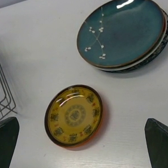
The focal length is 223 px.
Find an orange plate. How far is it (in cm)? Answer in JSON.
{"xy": [74, 116], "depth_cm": 52.2}
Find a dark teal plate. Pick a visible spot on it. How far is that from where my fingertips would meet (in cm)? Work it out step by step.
Where the fingertips would meet: pixel (80, 123), depth ~ 14.9 cm
Dark teal plate: pixel (121, 30), depth ~ 55.2 cm
Forward = object depth - fingertip depth = 55.2 - 14.9 = 40.3 cm
Right of the fingertips ~ 8.5 cm
Down from the fingertips ~ -17.8 cm
Distance = sqrt(forward**2 + right**2 + down**2) = sqrt(40.3**2 + 8.5**2 + (-17.8)**2) = 44.9 cm
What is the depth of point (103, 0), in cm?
67.5
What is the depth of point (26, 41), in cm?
74.2
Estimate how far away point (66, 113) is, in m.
0.53
